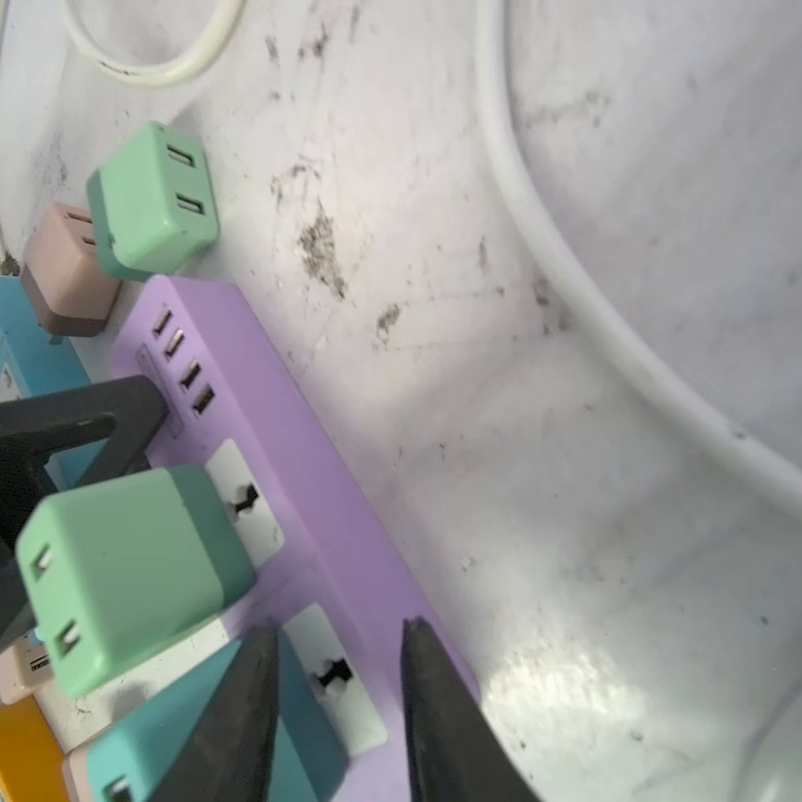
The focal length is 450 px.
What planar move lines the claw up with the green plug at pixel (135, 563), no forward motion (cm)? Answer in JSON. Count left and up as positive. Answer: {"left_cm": 4.6, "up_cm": 0.5}
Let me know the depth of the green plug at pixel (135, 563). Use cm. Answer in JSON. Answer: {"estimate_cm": 10.7}
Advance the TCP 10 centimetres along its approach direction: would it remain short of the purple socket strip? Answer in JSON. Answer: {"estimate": false}
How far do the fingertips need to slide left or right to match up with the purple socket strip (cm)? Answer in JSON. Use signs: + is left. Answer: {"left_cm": 4.3}
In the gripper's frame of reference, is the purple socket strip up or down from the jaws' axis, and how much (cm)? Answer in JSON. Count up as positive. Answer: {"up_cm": 4.0}
